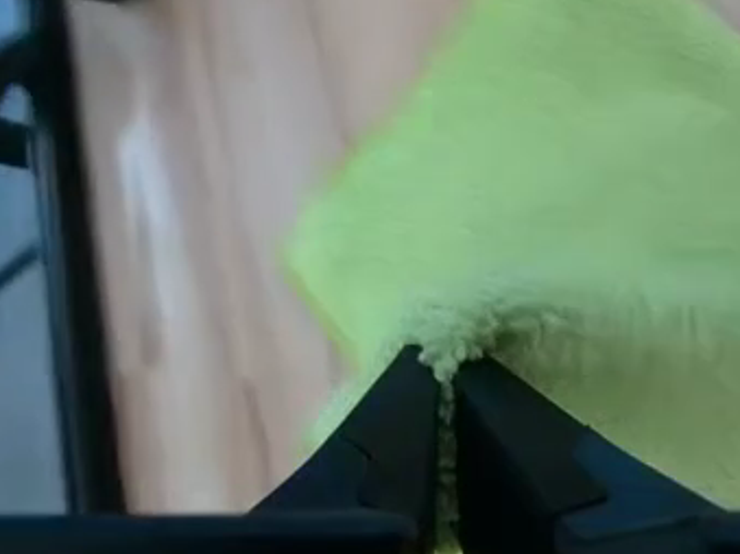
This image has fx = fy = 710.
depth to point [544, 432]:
7 centimeters
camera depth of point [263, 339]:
28 centimeters
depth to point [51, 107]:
39 centimeters
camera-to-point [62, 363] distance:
35 centimeters
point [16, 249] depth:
232 centimeters
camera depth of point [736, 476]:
17 centimeters
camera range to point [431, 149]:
23 centimeters
